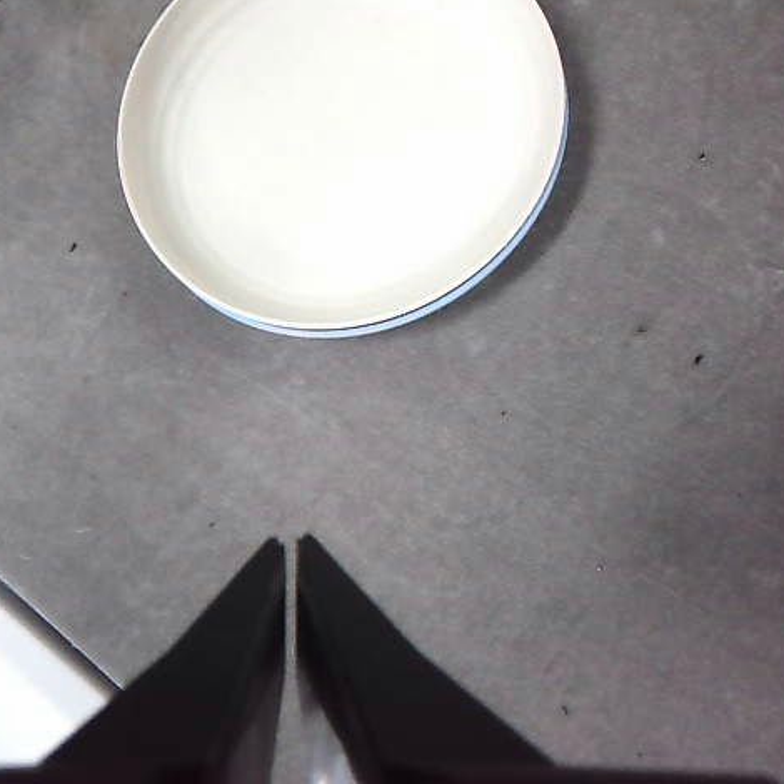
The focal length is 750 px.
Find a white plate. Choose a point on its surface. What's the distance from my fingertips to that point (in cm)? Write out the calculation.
Where the fingertips would meet: at (292, 561), depth ≈ 12.3 cm
White plate: at (342, 149), depth ≈ 36.4 cm
Ahead = object depth − fingertip depth = 36.4 − 12.3 = 24.1 cm
Right of the fingertips ≈ 2.6 cm
Down from the fingertips ≈ -14.2 cm
Distance = √(ahead² + right² + down²) = √(24.1² + 2.6² + (-14.2)²) = 28.1 cm
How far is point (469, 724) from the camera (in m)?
0.072
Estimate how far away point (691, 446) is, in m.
0.297
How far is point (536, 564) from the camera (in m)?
0.301
